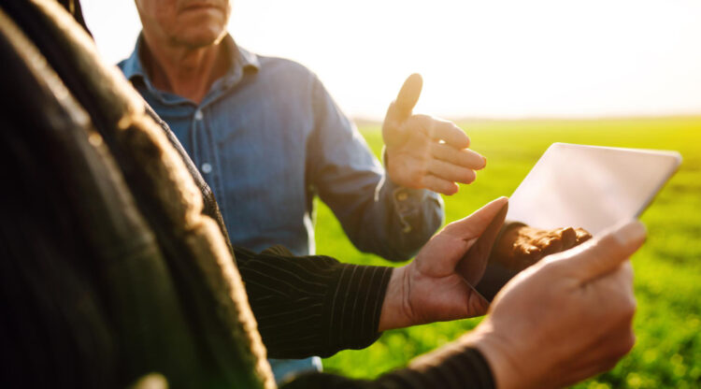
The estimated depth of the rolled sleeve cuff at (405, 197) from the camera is 91.5 cm.
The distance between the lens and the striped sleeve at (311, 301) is 65.7 cm.
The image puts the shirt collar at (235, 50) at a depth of 103.3 cm.
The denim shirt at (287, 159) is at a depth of 101.1 cm.
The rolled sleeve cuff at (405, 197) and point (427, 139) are 17.4 cm apart.
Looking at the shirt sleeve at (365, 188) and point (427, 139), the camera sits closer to point (427, 139).
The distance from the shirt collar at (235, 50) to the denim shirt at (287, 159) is 23.0 cm.
